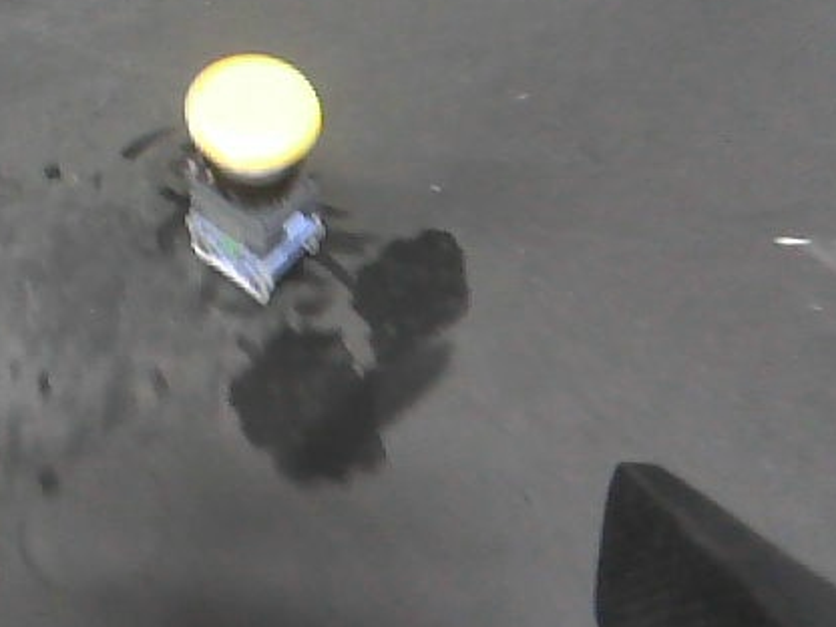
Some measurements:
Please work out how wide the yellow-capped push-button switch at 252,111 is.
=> 4.0 cm
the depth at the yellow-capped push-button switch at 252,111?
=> 28.7 cm
